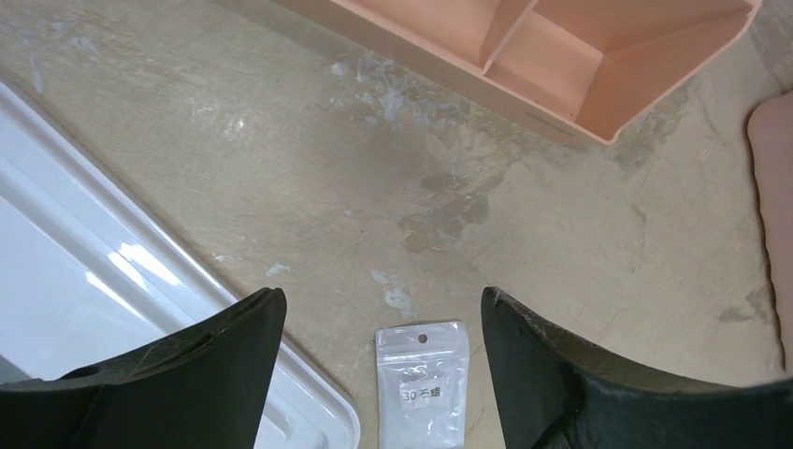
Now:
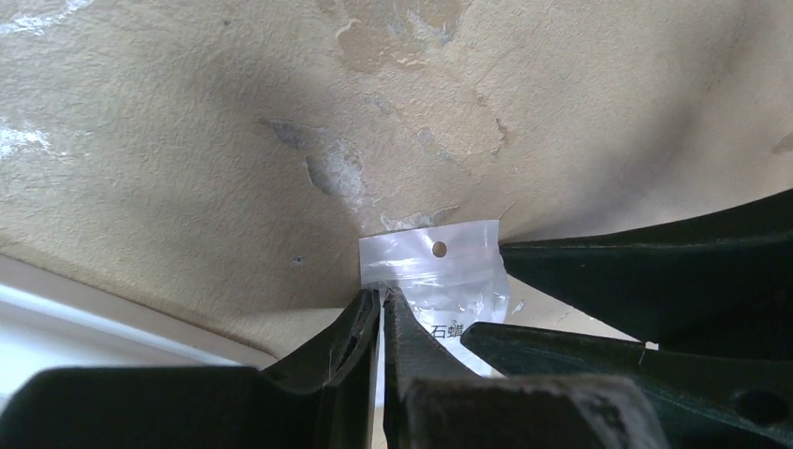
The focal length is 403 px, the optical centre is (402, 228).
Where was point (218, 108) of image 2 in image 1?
[351, 263]
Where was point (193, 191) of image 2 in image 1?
[333, 297]
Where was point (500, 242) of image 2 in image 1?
hidden
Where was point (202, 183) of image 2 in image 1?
[338, 294]
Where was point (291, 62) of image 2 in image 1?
[384, 246]
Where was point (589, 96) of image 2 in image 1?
[542, 270]
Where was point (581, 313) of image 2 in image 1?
hidden
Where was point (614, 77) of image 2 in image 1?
[557, 261]
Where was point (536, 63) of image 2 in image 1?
[505, 251]
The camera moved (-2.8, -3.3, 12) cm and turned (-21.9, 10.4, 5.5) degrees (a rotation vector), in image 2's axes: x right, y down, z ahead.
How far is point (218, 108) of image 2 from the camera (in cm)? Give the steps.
In image 1: (351, 263)
Lens distortion: small
Without the rotation = (351, 263) rotated by (21.9, -10.4, -5.5) degrees = (266, 112)
Disparity in x = 266 - 218 = 48 px
Pixels from centre = 266 - 402 = -136 px
Depth = (focal length · move right - pixels from centre · move ahead) / disparity = (403 · (-2.8) - (-136) · 12) / 48 = (-1128.4 - (-1632)) / 48 = 503.6 / 48 = 10.5 cm
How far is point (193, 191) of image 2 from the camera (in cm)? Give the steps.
In image 1: (333, 297)
Lens distortion: small
Without the rotation = (333, 297) rotated by (21.9, -10.4, -5.5) degrees = (253, 151)
Disparity in x = 253 - 193 = 60 px
Pixels from centre = 253 - 402 = -149 px
Depth = (focal length · move right - pixels from centre · move ahead) / disparity = (403 · (-2.8) - (-149) · 12) / 60 = (-1128.4 - (-1788)) / 60 = 659.6 / 60 = 11.0 cm
